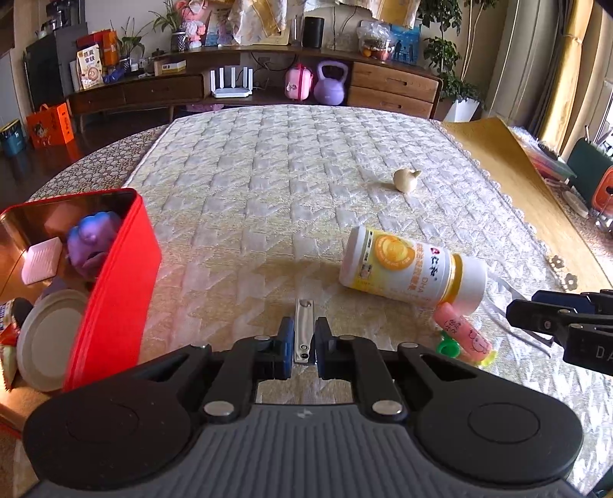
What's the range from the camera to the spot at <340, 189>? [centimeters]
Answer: 30.8 centimeters.
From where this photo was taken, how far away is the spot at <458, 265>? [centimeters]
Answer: 18.1 centimeters.
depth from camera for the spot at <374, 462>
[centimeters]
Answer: 4.2 centimeters.
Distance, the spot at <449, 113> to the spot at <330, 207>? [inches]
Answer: 62.8 inches.
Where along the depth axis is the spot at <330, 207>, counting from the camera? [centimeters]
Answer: 28.4 centimeters.
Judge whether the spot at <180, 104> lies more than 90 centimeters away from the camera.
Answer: Yes.
